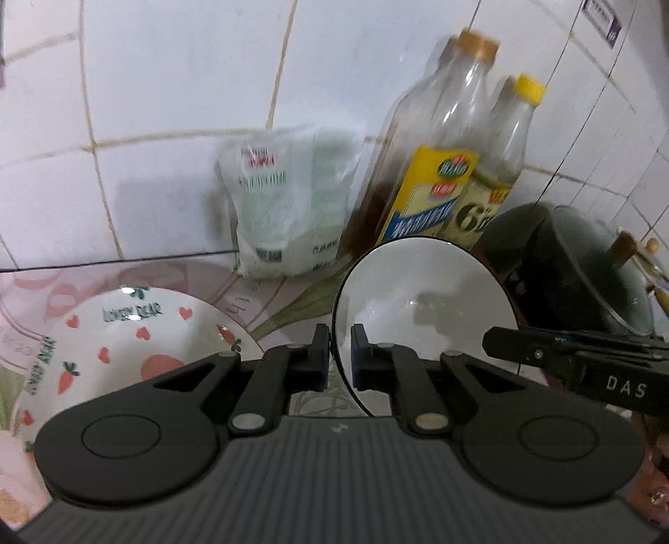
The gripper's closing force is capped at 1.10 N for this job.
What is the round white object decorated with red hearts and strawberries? A plate
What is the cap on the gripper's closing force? 1.10 N
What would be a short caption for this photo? Gripper facing dishes on a kitchen counter
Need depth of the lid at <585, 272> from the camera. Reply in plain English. The lid at <585, 272> sits about 0.296 meters away.
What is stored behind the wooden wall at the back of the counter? The wall is white tile, not wood
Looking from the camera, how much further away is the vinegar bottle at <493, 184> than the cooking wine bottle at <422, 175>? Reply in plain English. The vinegar bottle at <493, 184> is farther by 0.044 meters.
